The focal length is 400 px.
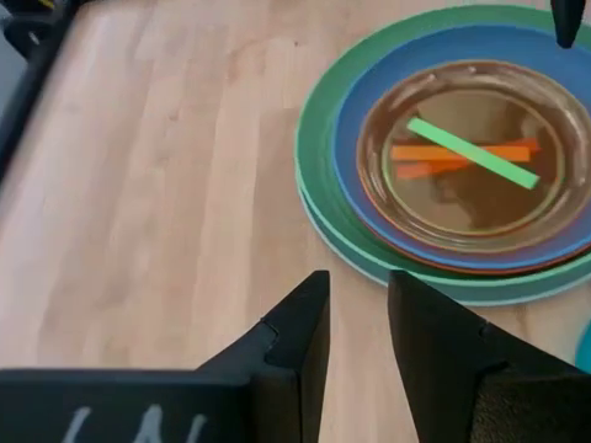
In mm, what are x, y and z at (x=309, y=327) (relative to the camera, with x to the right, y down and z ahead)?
(3, 19, 71)

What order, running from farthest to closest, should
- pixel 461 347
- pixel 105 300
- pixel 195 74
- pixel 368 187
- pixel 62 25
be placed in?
pixel 62 25 → pixel 195 74 → pixel 105 300 → pixel 368 187 → pixel 461 347

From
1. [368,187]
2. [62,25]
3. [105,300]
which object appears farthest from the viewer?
[62,25]

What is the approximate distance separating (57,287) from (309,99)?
0.884 ft

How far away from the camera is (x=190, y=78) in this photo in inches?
17.86

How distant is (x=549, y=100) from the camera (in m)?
0.266

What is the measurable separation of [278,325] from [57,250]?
1.244 feet

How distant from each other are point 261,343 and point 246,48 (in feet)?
1.452

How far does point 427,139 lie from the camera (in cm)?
28.8

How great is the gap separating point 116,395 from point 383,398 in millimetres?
218

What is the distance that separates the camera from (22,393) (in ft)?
0.118

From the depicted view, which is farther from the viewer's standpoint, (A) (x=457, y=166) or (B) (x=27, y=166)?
(B) (x=27, y=166)

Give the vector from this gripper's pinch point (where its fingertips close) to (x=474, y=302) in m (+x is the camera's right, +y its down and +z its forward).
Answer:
(0.089, 0.028, 0.121)

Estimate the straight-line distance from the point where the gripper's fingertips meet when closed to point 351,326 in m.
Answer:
0.152

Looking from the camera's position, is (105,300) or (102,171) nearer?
(105,300)

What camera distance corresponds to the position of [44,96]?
0.519 meters

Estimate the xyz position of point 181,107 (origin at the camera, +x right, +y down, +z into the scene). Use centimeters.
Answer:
(-12.1, -12.1, 43.4)

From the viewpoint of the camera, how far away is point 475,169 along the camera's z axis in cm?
26.9

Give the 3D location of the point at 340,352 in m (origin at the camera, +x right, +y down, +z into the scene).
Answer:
(0.028, 0.082, 0.246)

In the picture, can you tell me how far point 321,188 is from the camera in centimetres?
28.5

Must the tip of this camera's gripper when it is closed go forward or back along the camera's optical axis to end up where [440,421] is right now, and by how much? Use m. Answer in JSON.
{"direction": "back", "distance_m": 0.038}

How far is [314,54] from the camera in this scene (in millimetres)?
414

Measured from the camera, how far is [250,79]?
1.390 ft

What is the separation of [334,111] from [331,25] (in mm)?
156

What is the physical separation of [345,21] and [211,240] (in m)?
0.275

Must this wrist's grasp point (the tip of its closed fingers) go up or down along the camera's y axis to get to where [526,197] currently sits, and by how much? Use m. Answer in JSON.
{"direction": "up", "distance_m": 0.036}
